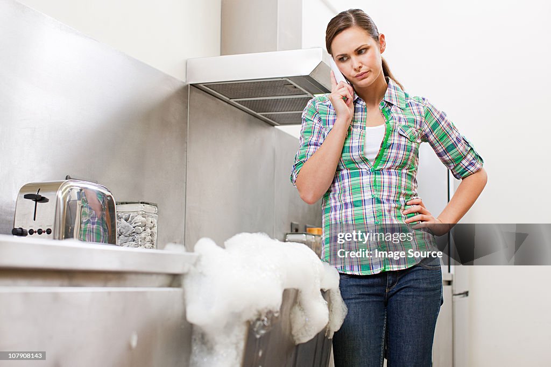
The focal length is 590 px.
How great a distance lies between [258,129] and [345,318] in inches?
64.5

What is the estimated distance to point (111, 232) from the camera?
130 centimetres

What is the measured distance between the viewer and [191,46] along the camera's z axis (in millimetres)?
2232

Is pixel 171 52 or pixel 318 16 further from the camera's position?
pixel 318 16

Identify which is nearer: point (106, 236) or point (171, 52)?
point (106, 236)

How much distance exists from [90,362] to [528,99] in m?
3.29

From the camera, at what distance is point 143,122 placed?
6.23 ft

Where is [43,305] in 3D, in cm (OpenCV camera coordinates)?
(-23, 12, 58)

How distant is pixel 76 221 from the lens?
1.21 metres

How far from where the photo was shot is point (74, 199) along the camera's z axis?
1218mm

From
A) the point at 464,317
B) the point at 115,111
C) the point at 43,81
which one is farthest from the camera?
the point at 464,317

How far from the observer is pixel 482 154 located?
346cm

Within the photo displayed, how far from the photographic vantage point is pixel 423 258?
116cm

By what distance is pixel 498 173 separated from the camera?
3404 millimetres

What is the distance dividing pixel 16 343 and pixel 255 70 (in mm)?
1622

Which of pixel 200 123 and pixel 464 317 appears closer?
pixel 200 123

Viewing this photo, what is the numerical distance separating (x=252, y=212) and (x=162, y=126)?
74 cm

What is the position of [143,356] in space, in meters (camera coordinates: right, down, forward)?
(-0.16, 0.21, 0.71)

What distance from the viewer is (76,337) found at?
611 millimetres

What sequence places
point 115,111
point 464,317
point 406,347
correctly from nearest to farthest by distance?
point 406,347 → point 115,111 → point 464,317

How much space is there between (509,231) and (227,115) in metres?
1.91

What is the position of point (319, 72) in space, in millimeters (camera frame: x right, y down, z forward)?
(152, -383, 2043)

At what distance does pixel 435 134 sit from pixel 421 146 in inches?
80.1
